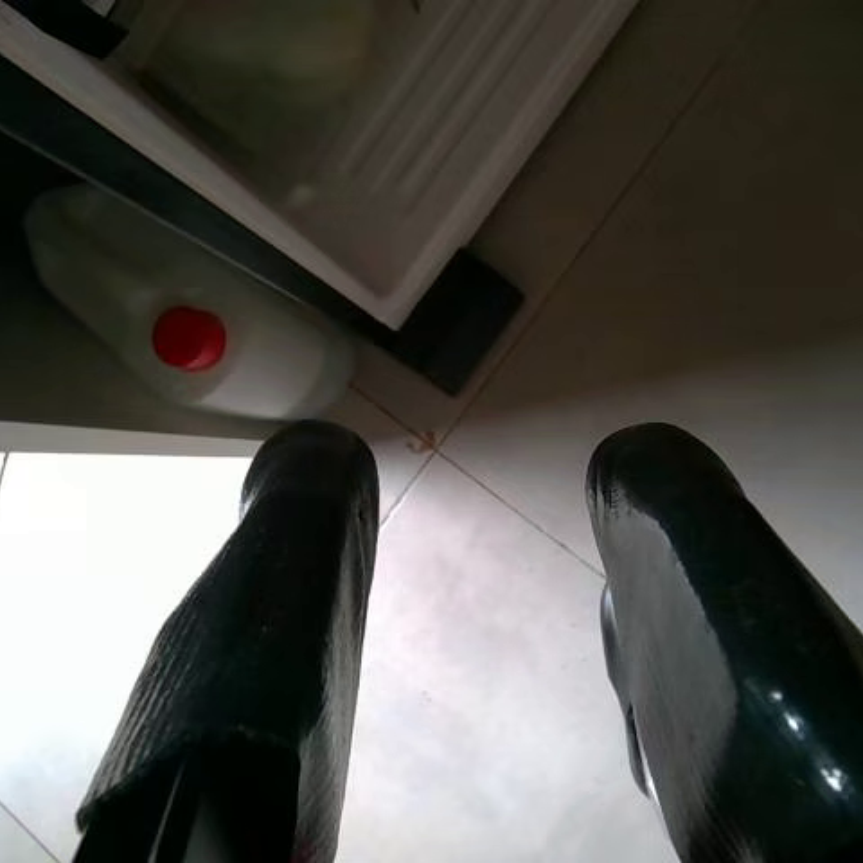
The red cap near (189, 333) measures 44 millimeters across.
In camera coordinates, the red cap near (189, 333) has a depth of 453 millimeters.
